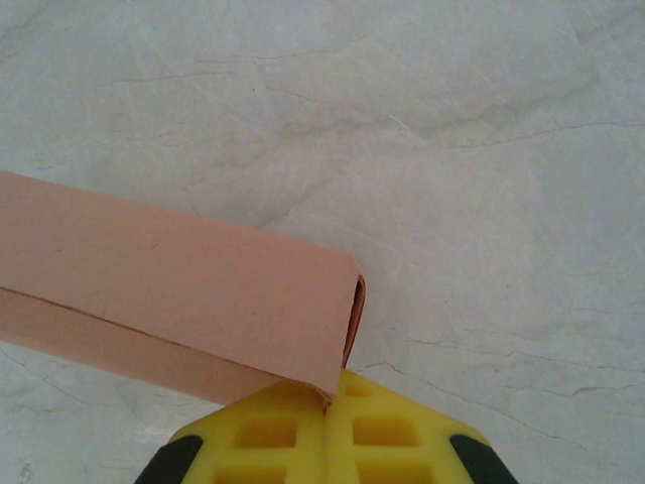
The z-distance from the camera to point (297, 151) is 20.2 cm.
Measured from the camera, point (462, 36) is 19.6 cm away.
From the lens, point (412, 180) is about 19.7 cm away.
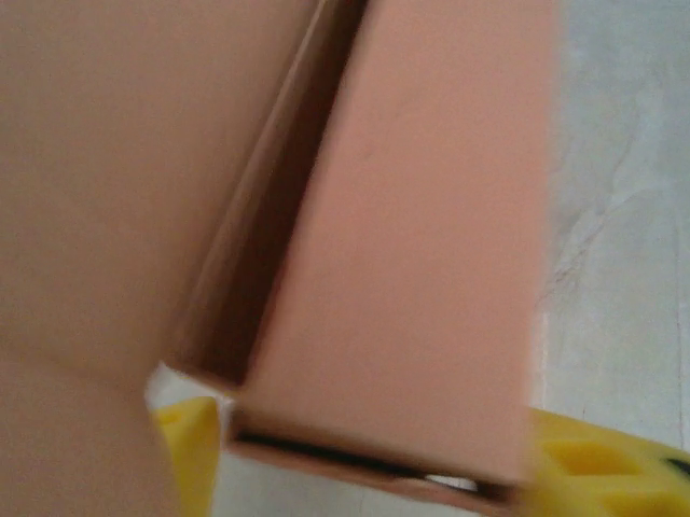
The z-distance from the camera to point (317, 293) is 7.4 cm.
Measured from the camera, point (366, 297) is 7.4 cm away.
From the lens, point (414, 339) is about 7.2 cm away.
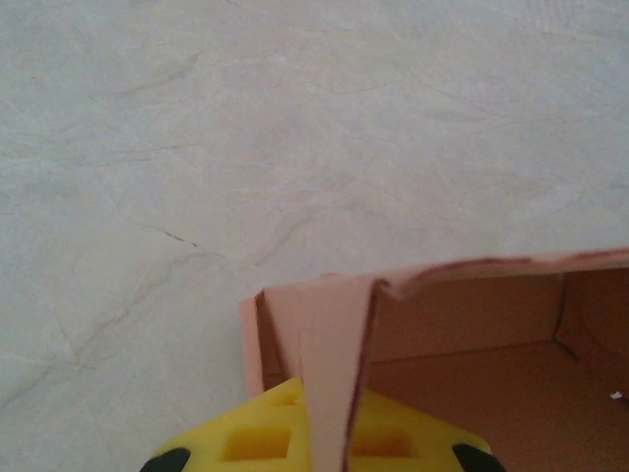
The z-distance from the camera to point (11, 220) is 19.6 cm.
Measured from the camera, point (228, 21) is 30.1 cm away.
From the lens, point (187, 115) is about 24.7 cm away.
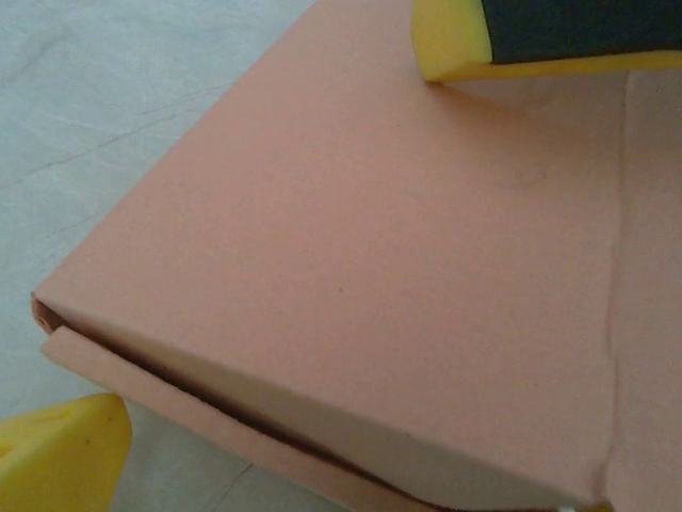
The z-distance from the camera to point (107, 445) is 8.5 cm.
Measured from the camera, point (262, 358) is 6.9 cm away.
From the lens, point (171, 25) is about 19.4 cm away.
